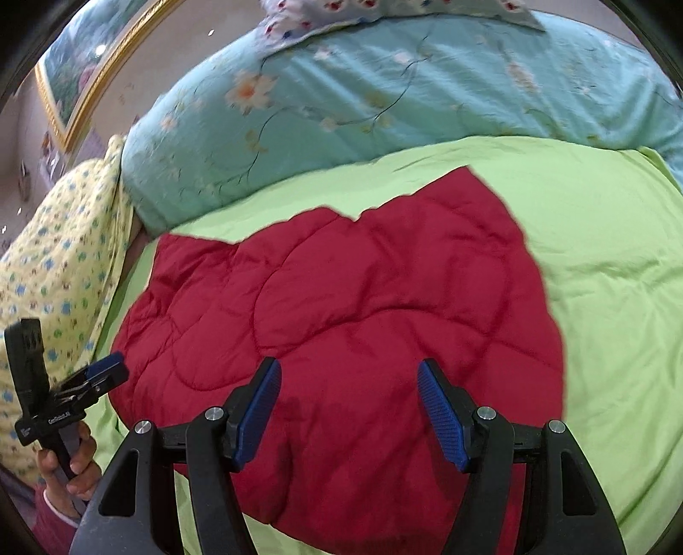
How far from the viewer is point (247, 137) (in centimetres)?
44.8

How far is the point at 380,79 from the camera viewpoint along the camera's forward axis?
0.351 m

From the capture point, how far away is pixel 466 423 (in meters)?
0.069

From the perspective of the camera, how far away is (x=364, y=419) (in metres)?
0.128

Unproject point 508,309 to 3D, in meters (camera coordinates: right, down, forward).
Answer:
(0.101, 0.011, 0.142)

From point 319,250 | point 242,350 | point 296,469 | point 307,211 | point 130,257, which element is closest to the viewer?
point 296,469

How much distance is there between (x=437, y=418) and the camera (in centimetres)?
8.8

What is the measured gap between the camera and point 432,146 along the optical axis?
0.413 metres

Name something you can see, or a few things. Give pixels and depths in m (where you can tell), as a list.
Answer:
- teal flowered duvet (384,98): 0.374 m
- yellow printed cloth (56,238)
- light green sheet (605,238)
- red quilted padded garment (341,308): 0.173 m

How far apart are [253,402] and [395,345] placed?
0.297ft

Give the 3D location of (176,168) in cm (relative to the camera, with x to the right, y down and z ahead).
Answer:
(-43.0, -31.2, 50.7)

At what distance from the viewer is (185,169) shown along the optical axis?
51.0 cm

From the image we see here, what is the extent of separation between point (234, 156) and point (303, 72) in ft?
0.774

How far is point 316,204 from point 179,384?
1.196ft

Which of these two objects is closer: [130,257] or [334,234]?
[334,234]

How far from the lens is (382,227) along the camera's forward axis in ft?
0.668

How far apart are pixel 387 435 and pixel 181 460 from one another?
9.7 cm

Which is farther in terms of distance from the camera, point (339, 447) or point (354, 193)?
point (354, 193)
